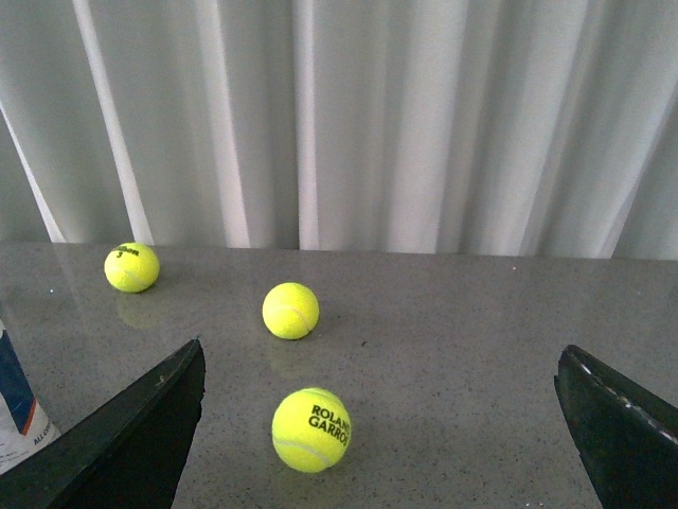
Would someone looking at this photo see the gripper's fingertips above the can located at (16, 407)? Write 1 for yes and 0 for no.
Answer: 1
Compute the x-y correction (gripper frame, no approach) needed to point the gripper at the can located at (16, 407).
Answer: Left 24.6 cm, then down 17.9 cm
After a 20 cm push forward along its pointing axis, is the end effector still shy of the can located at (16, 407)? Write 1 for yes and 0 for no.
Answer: 0
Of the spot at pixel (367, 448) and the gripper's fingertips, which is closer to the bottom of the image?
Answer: The spot at pixel (367, 448)
